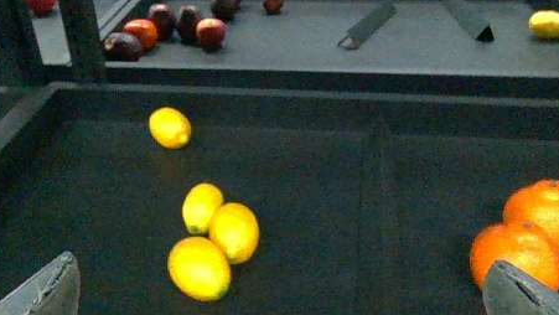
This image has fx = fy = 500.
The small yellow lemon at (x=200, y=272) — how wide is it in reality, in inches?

Looks like 3.4 in.

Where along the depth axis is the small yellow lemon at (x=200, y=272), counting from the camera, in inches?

23.1 in.

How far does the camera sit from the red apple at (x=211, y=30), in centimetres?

Its depth is about 124.9 cm.

